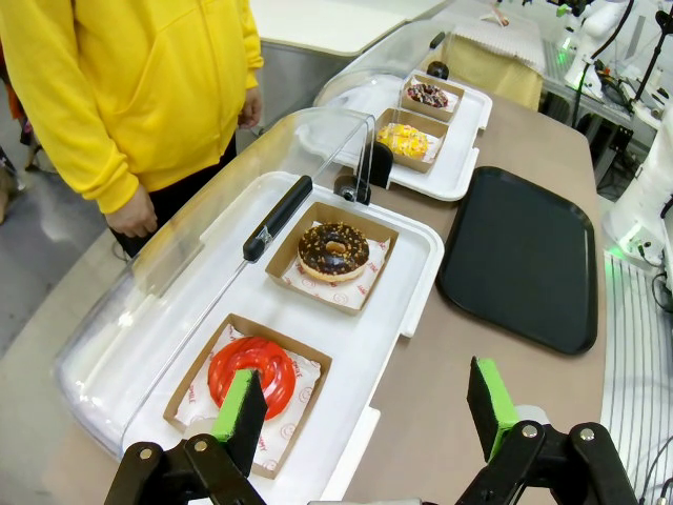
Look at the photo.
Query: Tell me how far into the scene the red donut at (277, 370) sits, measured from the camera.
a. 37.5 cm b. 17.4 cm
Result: a
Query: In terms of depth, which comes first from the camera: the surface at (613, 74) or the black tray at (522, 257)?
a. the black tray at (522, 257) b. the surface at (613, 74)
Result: a
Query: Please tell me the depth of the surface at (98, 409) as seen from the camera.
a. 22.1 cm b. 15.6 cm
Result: a
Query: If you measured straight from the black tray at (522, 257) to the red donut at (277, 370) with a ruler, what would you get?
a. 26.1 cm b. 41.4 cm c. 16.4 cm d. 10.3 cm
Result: b
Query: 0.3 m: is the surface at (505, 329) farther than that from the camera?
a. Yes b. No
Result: a
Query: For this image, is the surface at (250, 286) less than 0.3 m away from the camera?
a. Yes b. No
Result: b
